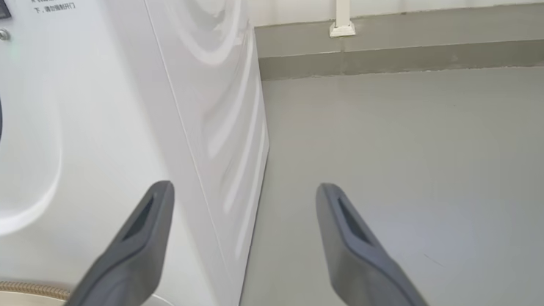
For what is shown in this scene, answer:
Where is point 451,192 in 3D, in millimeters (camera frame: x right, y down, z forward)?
(303, 67, 654)

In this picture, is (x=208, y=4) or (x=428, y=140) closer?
(x=208, y=4)

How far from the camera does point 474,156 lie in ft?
2.346

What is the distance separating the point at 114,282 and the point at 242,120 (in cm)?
47.9

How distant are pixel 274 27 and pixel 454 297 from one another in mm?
875

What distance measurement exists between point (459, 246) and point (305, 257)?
22.4 centimetres

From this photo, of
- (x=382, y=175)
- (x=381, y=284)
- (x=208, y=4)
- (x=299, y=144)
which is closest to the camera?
(x=381, y=284)

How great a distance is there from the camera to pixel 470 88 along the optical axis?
0.891m

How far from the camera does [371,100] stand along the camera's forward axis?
89.8 centimetres

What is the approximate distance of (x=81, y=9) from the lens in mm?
204

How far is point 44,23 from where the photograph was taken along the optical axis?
210 mm

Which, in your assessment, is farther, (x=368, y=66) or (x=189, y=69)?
(x=368, y=66)

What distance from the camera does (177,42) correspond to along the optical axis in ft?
0.987

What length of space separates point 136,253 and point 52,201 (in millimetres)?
308

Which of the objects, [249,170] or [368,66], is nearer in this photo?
[249,170]

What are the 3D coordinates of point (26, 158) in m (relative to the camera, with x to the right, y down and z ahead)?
(-0.229, 0.006, 0.317)

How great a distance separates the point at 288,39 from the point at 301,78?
0.131 metres

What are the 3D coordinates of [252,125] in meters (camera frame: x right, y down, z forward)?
(-0.033, -0.046, 0.610)

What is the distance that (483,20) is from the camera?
1011mm

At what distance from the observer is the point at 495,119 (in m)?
0.793

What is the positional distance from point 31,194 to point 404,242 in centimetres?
51.0

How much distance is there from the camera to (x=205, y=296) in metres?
0.406

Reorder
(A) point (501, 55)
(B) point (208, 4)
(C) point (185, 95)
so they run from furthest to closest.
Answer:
(A) point (501, 55)
(B) point (208, 4)
(C) point (185, 95)
